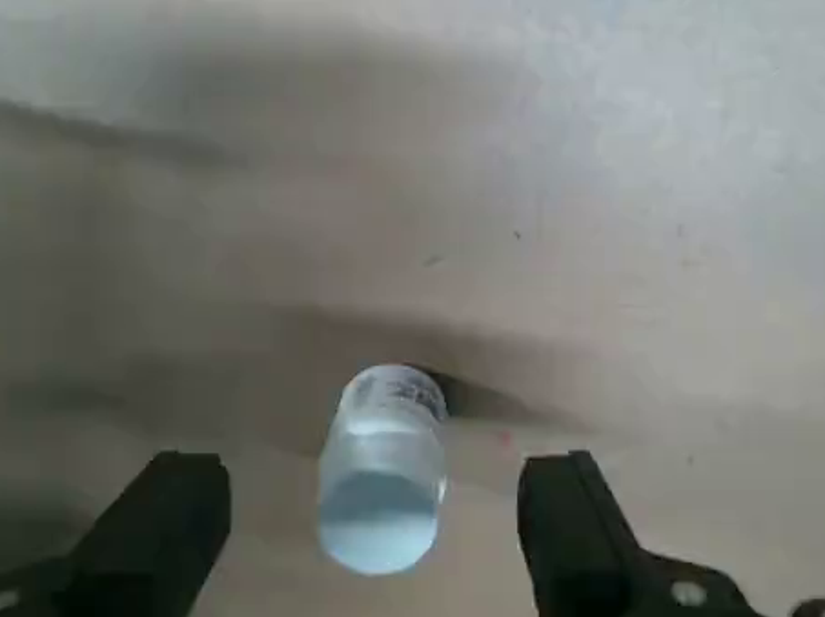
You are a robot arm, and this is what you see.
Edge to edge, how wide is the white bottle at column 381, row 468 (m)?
The white bottle at column 381, row 468: about 0.031 metres.
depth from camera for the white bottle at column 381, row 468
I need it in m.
Close to 0.162 metres.
